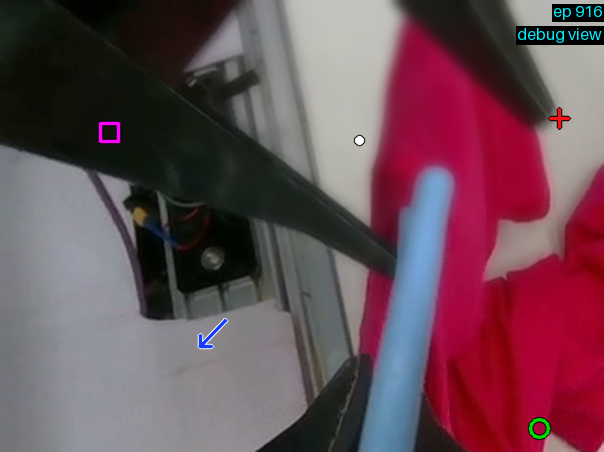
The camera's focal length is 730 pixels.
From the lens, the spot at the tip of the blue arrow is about 59.3 centimetres away.
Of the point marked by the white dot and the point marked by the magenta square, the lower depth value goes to the point marked by the magenta square.
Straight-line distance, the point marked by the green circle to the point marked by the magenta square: 39.7 centimetres.
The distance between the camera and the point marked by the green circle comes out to 44.9 centimetres.
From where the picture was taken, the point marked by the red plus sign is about 56.9 centimetres away.
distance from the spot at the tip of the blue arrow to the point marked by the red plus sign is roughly 34.0 centimetres
